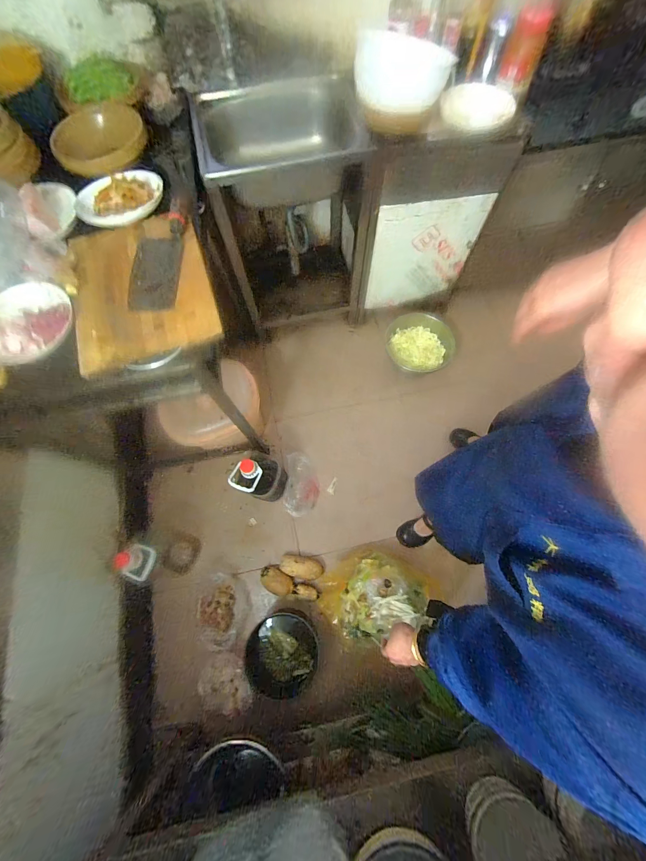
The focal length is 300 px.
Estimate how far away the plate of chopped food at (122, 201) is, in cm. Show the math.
Edge pixels: (76, 213), (163, 186)
Real span ≈ 21.2 cm
Apparent span = √((163 - 76)² + (213 - 186)²) = 91 px
Distance = focal length · real span / apparent span = 300 · 21.2 / 91 = 69.9 cm
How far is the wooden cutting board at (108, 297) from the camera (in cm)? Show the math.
Edge pixels: (73, 311), (209, 274)
Real span ≈ 29.4 cm
Apparent span = √((209 - 73)² + (311 - 274)²) = 141 px
Distance = focal length · real span / apparent span = 300 · 29.4 / 141 = 62.6 cm
